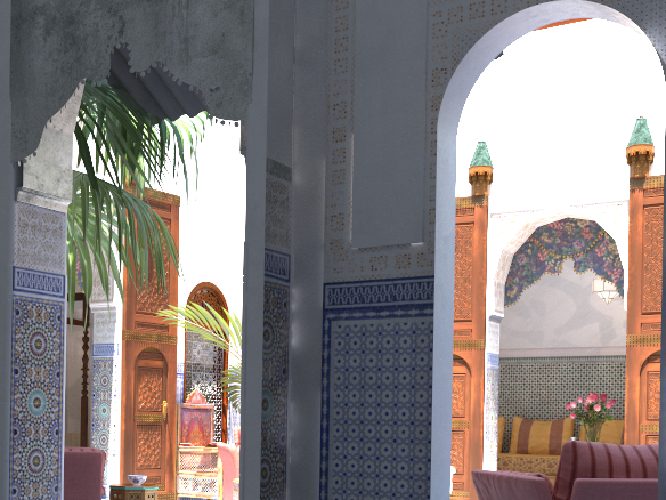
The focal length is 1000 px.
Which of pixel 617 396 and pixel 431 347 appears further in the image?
pixel 617 396

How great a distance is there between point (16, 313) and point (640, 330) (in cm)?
496

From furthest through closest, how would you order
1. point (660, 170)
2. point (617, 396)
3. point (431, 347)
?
point (617, 396), point (660, 170), point (431, 347)

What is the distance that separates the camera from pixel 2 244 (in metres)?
3.82

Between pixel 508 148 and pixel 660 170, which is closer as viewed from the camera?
pixel 660 170

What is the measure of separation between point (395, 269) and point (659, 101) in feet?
16.4

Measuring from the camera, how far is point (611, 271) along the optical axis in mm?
7880

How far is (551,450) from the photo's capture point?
31.6 feet

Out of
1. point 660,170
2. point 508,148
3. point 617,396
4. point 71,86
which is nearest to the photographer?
point 71,86

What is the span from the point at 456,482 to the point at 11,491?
15.8 feet

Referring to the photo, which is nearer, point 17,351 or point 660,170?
point 17,351

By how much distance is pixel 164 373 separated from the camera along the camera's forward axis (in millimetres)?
7882

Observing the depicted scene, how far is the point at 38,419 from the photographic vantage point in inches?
150

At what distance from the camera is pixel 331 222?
3431mm

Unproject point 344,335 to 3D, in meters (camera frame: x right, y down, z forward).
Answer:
(0.04, 0.28, 3.34)

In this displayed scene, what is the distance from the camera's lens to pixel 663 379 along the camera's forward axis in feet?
8.87

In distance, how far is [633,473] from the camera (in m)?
3.54

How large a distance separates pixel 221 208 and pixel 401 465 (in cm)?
599

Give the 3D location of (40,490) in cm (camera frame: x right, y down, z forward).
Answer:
(-115, 93, 378)

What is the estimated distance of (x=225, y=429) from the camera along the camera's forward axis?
28.5ft

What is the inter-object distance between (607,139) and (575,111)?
346 millimetres

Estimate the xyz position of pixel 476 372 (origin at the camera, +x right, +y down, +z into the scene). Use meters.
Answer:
(1.13, 0.96, 7.91)

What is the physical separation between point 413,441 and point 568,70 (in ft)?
17.9
